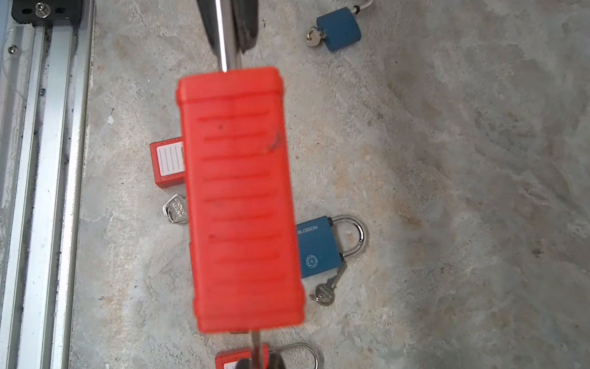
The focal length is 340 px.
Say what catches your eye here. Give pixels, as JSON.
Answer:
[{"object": "key", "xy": [257, 347]}]

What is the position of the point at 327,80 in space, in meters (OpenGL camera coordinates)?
(0.031, 0.101, -0.365)

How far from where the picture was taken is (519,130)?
1.244 feet

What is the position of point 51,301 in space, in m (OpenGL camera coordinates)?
(-0.225, -0.101, -0.287)

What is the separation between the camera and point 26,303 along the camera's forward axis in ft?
0.92

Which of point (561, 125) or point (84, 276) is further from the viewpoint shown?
point (561, 125)

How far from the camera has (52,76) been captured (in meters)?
0.33

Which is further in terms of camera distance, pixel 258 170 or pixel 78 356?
pixel 78 356

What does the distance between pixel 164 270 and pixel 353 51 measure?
28.4cm

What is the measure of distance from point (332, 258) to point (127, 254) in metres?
0.19

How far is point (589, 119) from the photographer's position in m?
0.39

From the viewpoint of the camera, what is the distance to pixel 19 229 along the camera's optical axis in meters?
0.29

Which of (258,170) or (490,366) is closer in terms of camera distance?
(258,170)

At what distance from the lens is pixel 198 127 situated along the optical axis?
0.06 m

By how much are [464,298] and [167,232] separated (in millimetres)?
281

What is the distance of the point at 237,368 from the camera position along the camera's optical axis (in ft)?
0.29

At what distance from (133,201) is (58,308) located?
0.11 meters

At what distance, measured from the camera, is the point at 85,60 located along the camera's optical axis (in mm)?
336
